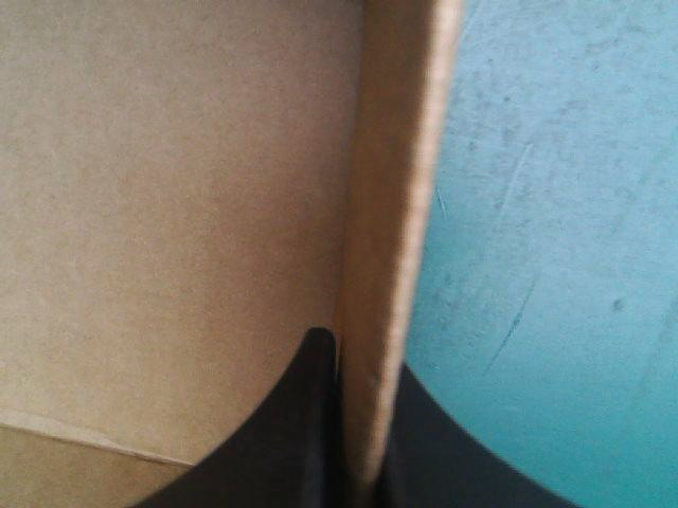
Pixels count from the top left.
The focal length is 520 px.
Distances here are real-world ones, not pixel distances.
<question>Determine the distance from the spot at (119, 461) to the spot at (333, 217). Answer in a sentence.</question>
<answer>They're about 12.9 centimetres apart.</answer>
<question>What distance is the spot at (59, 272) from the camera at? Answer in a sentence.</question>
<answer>It's 19.8 centimetres away.</answer>
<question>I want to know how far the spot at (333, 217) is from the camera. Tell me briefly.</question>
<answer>Looks like 19.2 centimetres.</answer>
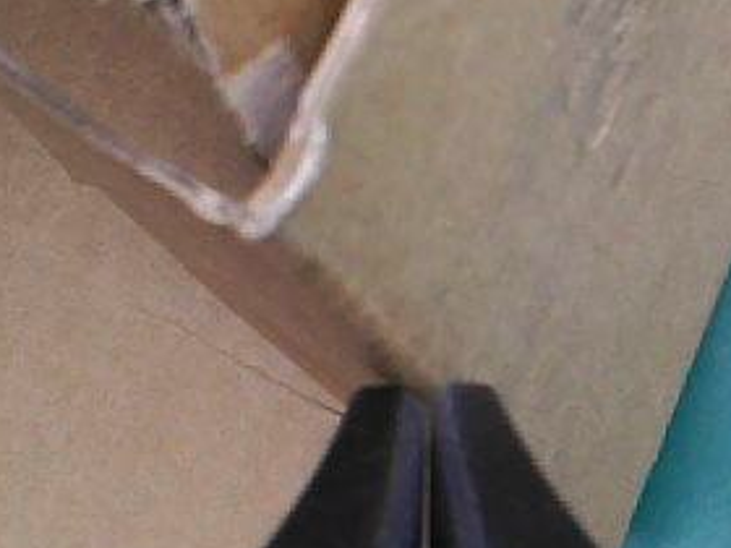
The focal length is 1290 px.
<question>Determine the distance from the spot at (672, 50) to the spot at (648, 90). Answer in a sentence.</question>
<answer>They're about 0.8 centimetres apart.</answer>
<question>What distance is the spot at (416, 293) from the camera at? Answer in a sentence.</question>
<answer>It's 11.5 centimetres away.</answer>
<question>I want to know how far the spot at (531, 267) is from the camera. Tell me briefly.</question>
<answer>Looks like 14.2 centimetres.</answer>
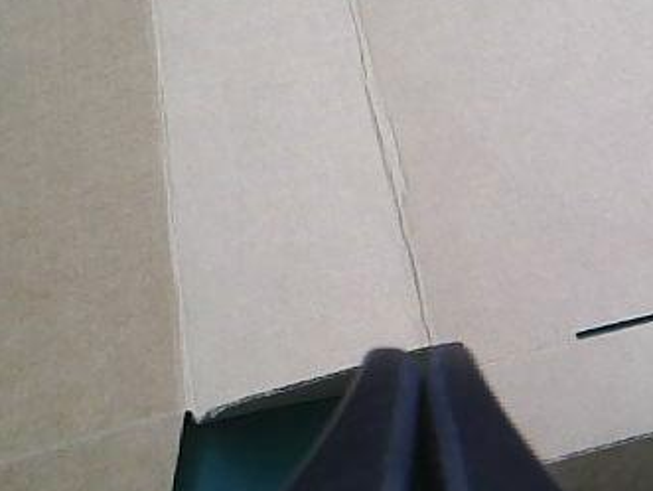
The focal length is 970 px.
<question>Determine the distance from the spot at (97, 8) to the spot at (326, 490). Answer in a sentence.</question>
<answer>They're about 46.2 centimetres apart.</answer>
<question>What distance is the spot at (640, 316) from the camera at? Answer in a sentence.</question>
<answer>It's 39.9 centimetres away.</answer>
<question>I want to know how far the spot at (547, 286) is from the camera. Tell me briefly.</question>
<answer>Looks like 41.1 centimetres.</answer>
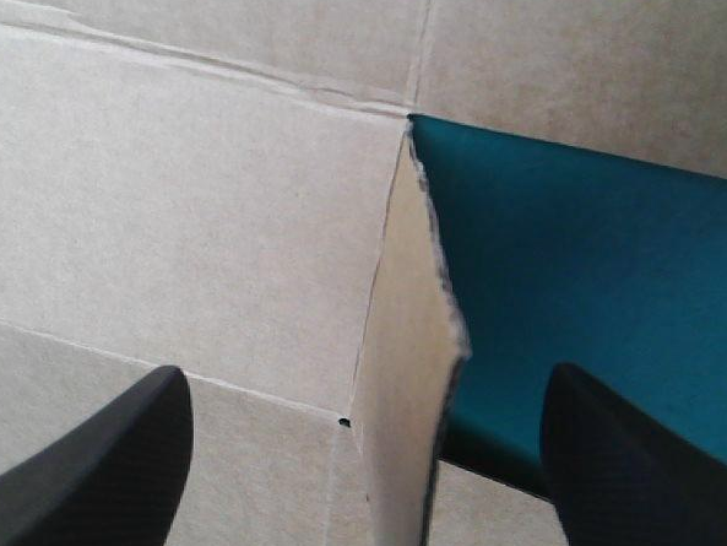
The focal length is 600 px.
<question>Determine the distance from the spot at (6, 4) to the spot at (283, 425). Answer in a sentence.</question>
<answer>They're about 15.6 centimetres apart.</answer>
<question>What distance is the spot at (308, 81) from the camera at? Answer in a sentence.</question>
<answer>It's 14.1 centimetres away.</answer>
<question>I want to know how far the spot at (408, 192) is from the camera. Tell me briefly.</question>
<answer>Looks like 14.0 centimetres.</answer>
